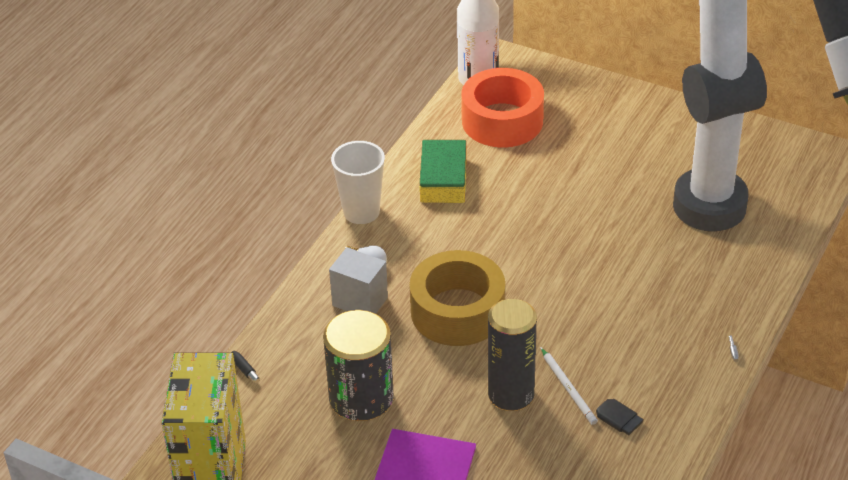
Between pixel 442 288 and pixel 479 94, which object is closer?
pixel 442 288

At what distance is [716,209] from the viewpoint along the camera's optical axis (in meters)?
2.13

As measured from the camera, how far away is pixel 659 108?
7.641ft

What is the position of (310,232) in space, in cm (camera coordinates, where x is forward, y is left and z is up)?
(305.5, 20.2, 1.3)

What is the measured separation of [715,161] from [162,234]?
1.27 m

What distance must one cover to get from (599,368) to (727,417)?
15.8 cm

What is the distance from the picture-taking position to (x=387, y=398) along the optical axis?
193.1cm

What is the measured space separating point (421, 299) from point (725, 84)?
0.43 metres

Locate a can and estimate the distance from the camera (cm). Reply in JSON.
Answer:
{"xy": [359, 365], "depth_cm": 186.9}

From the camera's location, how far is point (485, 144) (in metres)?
2.28

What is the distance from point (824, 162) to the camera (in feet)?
7.35

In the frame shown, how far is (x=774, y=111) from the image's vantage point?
2.46m

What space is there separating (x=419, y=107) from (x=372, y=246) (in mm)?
1233

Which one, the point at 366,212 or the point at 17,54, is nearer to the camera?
the point at 366,212

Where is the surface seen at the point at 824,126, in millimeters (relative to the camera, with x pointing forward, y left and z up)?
(2436, -568, 161)

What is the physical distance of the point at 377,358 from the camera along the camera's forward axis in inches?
73.74

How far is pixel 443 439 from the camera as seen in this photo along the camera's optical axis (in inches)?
75.01

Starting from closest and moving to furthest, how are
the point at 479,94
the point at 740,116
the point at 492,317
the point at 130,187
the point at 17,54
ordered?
the point at 492,317 → the point at 740,116 → the point at 479,94 → the point at 130,187 → the point at 17,54
